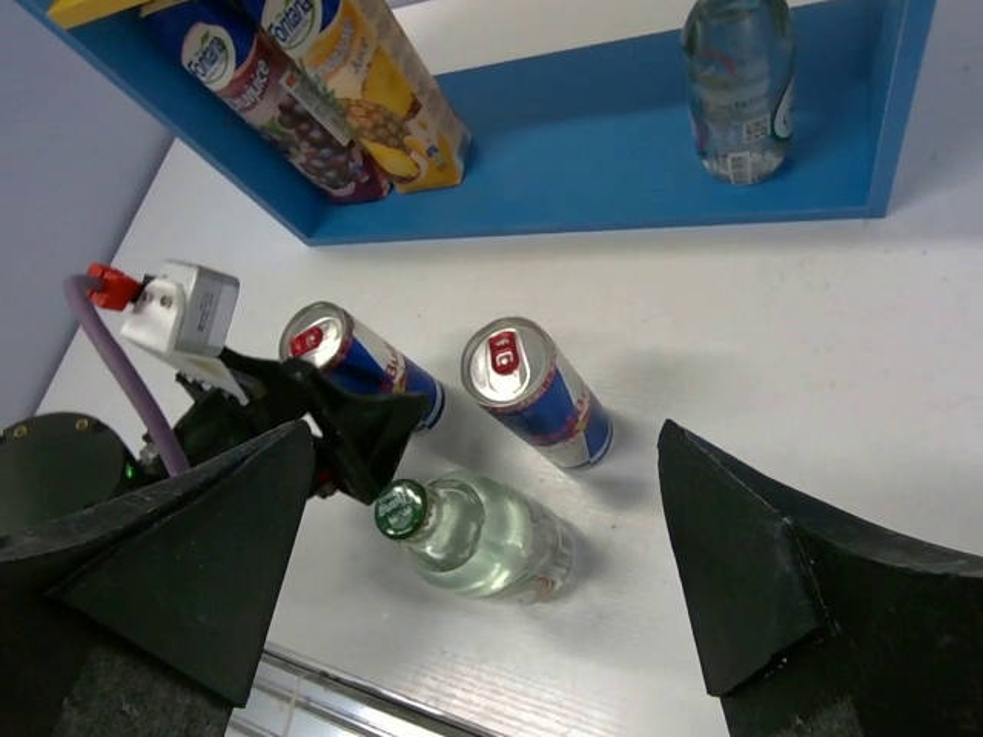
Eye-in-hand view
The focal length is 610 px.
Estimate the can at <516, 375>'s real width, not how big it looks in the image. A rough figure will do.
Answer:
~5 cm
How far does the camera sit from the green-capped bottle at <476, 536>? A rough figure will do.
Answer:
~29 cm
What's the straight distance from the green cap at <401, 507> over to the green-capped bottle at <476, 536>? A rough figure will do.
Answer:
~4 cm
